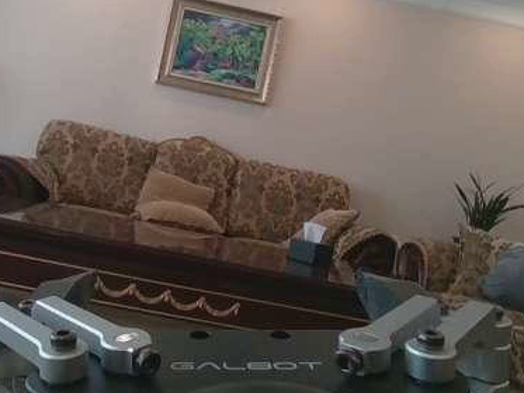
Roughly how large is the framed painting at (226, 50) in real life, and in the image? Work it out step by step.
Physical span ≈ 77.3 cm
Opposite edges: (165, 38), (273, 60)
Apparent span = sqrt((273 - 165)^2 + (60 - 38)^2) = 110 px
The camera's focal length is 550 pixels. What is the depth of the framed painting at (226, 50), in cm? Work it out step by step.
Distance from the camera = focal length * physical span / apparent span = 550 * 77.3 / 110 = 386.5 cm
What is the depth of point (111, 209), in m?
3.439
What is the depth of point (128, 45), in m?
3.868
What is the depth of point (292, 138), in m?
3.895
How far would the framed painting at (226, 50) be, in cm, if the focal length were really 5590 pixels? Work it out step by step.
Distance from the camera = focal length * physical span / apparent span = 5590 * 77.3 / 110 = 3928.2 cm
